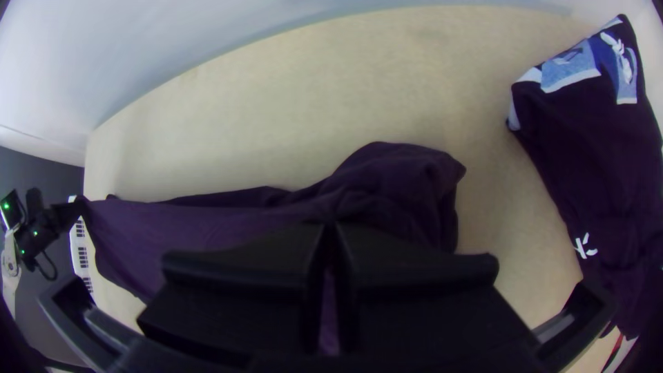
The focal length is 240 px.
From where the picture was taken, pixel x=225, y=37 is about 0.279 m away.
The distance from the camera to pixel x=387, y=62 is 0.195 m.
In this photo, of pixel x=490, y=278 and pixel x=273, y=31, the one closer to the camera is pixel x=490, y=278.
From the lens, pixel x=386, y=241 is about 0.065 m away.
